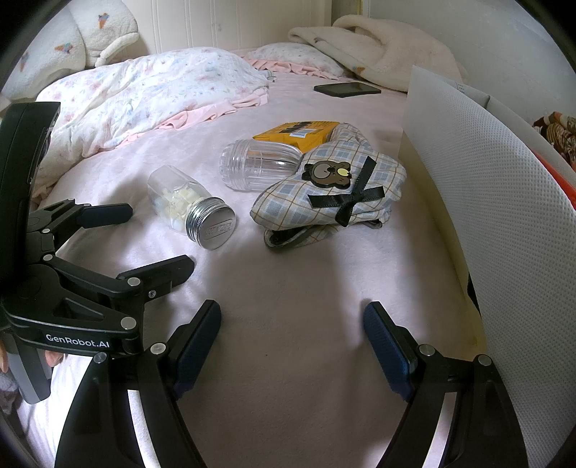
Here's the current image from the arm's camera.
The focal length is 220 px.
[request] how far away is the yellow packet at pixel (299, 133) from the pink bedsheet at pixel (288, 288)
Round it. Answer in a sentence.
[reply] Going straight from the pink bedsheet at pixel (288, 288) to the yellow packet at pixel (299, 133) covers 13 centimeters.
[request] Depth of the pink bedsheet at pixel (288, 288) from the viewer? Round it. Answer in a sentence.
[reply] Judging by eye, the pink bedsheet at pixel (288, 288) is 12 centimeters from the camera.
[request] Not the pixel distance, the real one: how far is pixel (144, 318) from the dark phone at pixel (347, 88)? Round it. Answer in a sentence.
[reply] The Euclidean distance from pixel (144, 318) to the dark phone at pixel (347, 88) measures 54 centimeters.
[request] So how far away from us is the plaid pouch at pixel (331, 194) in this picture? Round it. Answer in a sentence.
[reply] Seen from the camera, the plaid pouch at pixel (331, 194) lies at a depth of 11 centimeters.
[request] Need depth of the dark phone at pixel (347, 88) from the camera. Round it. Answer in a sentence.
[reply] Along the camera's viewing axis, the dark phone at pixel (347, 88) is 40 centimeters out.
